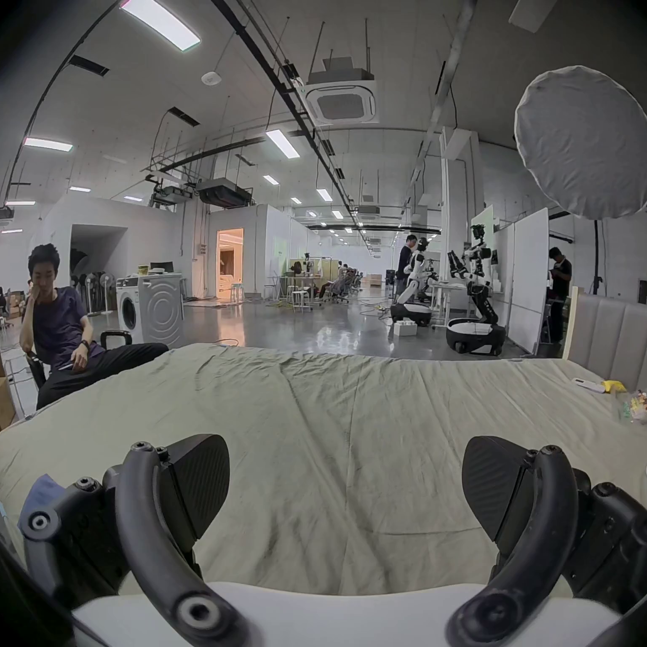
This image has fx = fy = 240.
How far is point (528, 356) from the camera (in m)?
2.242
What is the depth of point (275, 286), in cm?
679.5
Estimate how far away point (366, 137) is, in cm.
536.5
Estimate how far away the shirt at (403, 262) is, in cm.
456.0
